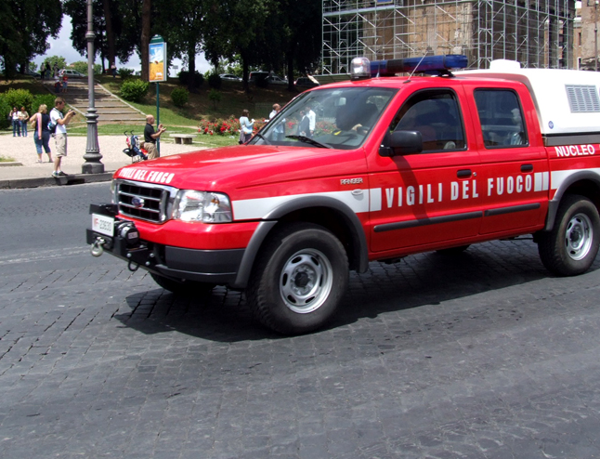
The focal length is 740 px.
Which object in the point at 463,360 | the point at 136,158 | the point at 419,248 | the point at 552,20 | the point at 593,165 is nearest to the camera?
the point at 463,360

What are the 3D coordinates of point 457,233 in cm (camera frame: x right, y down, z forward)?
(135, 3, 638)

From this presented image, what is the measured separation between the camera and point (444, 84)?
249 inches

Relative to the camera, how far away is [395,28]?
5823 centimetres

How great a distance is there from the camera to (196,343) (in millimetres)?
5392

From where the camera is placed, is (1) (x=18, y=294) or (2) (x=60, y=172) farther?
(2) (x=60, y=172)

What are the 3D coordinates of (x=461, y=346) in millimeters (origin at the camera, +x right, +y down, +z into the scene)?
(1154, 832, 5372)

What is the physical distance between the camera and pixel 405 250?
608 centimetres

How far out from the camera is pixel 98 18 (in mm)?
57759

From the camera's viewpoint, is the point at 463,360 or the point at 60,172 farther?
the point at 60,172

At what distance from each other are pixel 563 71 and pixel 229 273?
4.43 meters

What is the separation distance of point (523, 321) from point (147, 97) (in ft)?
147

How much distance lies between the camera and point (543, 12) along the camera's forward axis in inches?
2456

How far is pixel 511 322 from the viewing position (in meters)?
5.93

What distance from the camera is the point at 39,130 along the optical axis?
21555 millimetres

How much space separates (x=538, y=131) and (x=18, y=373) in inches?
195

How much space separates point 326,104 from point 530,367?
2.80 m

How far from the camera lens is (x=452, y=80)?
6460 millimetres

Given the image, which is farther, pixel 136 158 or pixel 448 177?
pixel 136 158

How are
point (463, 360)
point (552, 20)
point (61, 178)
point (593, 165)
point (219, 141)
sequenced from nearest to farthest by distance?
point (463, 360), point (593, 165), point (61, 178), point (219, 141), point (552, 20)

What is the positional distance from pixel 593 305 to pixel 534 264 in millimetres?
1600

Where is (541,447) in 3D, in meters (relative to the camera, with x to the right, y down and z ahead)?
(1.22, 1.10, 3.82)

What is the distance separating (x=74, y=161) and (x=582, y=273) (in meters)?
18.9
